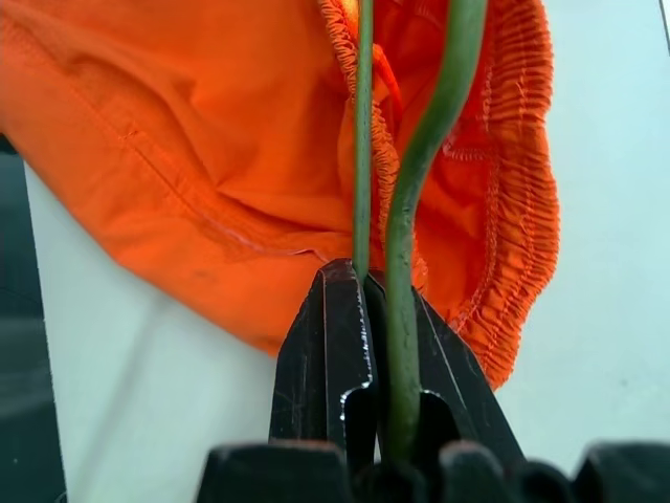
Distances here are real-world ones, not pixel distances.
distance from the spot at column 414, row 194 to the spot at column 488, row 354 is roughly two inches
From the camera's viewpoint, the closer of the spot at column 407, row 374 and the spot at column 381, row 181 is the spot at column 407, row 374.
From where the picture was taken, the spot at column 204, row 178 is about seven inches away.
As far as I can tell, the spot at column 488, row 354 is four inches from the camera.
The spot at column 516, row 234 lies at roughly four inches from the camera.
